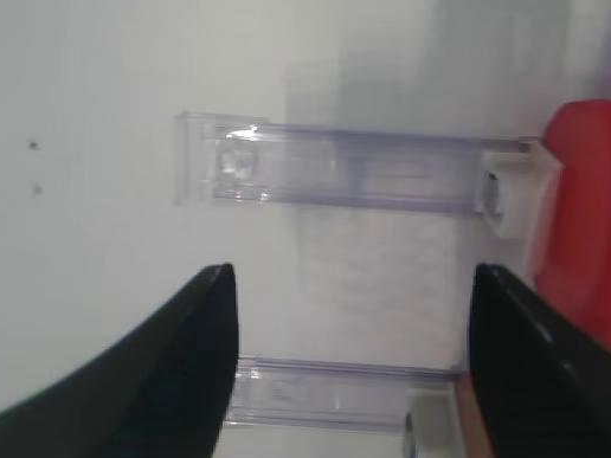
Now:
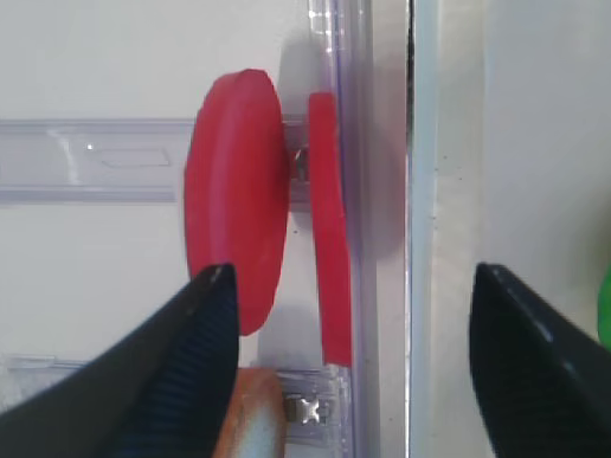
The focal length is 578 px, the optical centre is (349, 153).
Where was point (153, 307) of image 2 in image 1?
[380, 311]
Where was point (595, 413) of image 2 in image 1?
on the gripper
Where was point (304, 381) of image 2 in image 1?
hidden
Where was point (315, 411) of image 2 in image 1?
hidden
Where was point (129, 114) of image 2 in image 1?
[403, 128]
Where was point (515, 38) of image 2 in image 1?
out of view
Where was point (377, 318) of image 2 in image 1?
hidden
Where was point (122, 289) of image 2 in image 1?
[354, 292]
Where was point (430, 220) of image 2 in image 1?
out of view
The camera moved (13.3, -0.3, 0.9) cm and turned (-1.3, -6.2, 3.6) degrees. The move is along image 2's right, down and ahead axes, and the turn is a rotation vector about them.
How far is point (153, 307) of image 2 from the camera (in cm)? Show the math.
Same point in image 1: (380, 311)
Lens distortion: small
Without the rotation = (380, 311) rotated by (1.3, 6.2, -3.6) degrees = (453, 295)
Parallax in x = 453 - 153 = 300 px
Pixels from centre = 453 - 349 = 104 px
Depth = (focal length × move right - pixels from centre × move ahead) / parallax = (578 × 13.3 - 104 × 0.9) / 300 = (7687.4 - 93.6) / 300 = 7593.8 / 300 = 25.3 cm
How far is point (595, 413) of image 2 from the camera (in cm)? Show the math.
Same point in image 1: it moves with the camera, so can't triangulate
Depth by eye ≈ 6.8 cm
